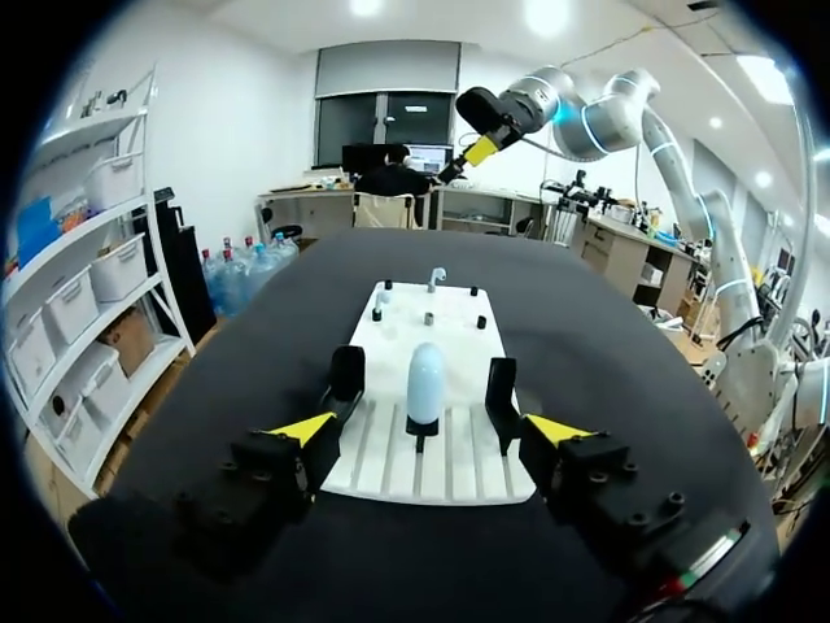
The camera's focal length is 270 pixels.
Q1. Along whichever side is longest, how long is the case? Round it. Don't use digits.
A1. Two inches

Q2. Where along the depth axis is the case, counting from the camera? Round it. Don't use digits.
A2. Seven inches

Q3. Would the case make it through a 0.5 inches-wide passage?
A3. No

